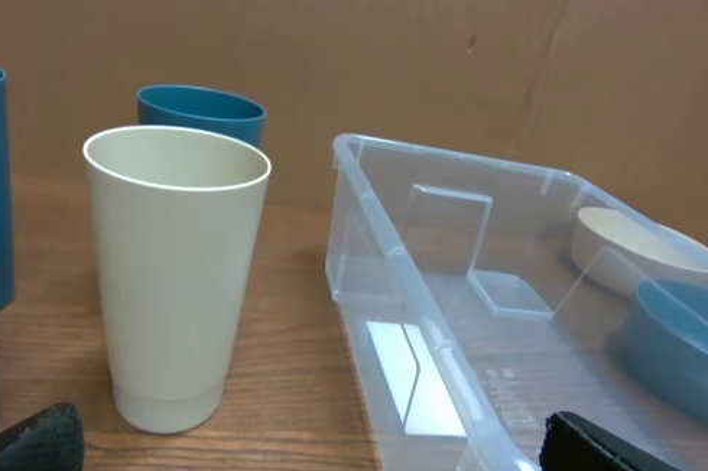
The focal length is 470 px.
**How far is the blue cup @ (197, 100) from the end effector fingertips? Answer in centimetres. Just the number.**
31.5

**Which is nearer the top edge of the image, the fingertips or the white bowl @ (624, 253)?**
the white bowl @ (624, 253)

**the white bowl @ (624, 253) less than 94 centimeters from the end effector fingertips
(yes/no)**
yes

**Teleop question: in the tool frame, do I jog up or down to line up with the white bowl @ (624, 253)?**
down

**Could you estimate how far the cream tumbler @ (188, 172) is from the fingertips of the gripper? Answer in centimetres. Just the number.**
20.7

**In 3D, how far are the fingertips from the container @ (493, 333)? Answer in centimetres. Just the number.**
39.2

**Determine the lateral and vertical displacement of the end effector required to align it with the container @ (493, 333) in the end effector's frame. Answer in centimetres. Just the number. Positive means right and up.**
(16.9, -18.5)

